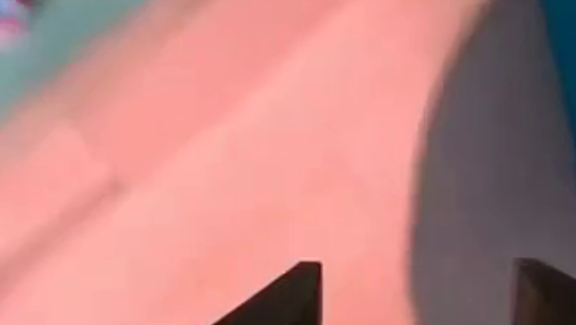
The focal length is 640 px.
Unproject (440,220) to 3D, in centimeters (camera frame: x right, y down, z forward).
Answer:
(8.0, 3.1, 33.1)

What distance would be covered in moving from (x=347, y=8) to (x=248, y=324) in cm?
28.2

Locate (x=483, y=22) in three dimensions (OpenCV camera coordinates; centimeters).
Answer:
(10.8, -7.7, 34.6)

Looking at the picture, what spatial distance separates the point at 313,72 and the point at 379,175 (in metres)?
0.06

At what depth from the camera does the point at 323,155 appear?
33.0cm

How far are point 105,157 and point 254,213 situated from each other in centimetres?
7.7

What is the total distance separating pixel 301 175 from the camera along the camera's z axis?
0.33 m

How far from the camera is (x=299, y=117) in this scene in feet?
1.08

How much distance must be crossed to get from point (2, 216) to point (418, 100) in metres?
0.21

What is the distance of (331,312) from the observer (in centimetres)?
32.2

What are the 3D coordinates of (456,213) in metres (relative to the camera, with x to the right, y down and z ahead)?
(0.089, 0.027, 0.332)

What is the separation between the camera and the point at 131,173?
0.32 m

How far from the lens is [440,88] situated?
1.114ft

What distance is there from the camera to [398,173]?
1.093 ft

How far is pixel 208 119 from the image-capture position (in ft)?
1.07

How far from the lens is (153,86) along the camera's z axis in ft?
1.06

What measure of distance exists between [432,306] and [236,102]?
0.476ft

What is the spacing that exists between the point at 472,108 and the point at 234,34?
0.13 meters
